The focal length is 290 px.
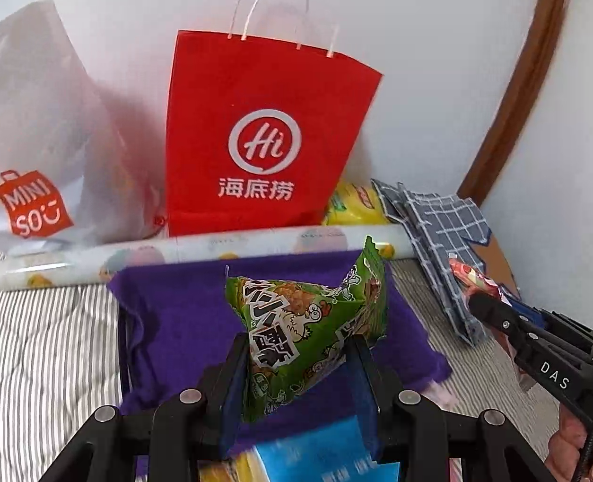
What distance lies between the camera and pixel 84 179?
234mm

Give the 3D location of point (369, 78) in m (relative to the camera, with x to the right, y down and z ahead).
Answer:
(0.082, -0.187, 0.288)

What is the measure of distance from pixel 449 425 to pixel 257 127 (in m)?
0.317

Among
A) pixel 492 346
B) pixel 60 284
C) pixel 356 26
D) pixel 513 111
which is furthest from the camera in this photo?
pixel 513 111

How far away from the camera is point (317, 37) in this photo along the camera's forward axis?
346mm

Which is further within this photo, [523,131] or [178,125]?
[523,131]

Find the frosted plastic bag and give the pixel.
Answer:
[34,144]

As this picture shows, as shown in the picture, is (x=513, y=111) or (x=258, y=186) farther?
(x=513, y=111)

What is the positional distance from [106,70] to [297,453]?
0.476m

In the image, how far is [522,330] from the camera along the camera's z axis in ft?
0.419

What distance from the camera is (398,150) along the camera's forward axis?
0.541 m

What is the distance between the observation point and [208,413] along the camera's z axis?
0.213ft

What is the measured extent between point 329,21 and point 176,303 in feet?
1.409

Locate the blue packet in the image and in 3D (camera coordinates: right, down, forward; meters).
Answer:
(323, 476), at (0.019, 0.168, 0.159)

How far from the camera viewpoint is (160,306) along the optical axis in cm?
29.4

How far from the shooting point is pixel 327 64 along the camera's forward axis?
0.885ft

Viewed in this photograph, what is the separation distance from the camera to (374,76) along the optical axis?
287 millimetres

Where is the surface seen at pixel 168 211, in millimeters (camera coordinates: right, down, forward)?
(-165, -40, 348)

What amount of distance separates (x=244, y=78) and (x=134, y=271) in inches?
9.30
